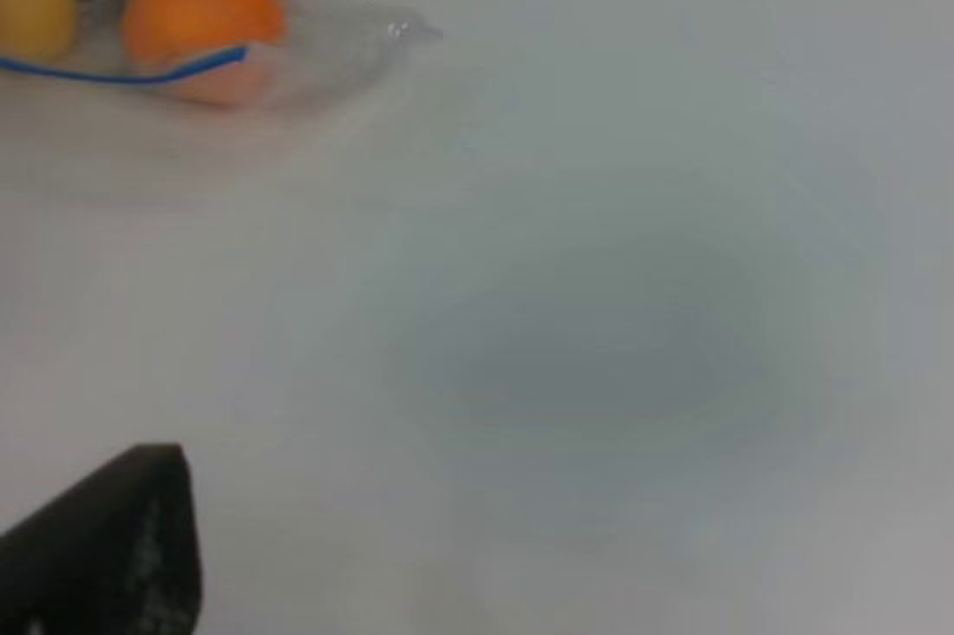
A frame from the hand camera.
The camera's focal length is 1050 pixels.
how far r the fingers from the bag seen at (x=170, y=37)

16.2 inches.

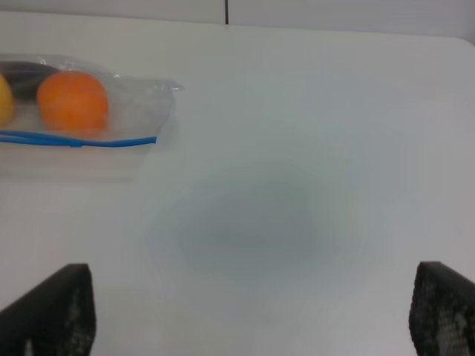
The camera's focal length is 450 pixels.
how far r the fingers from the bag seen at (x=60, y=100)

17.0 inches.

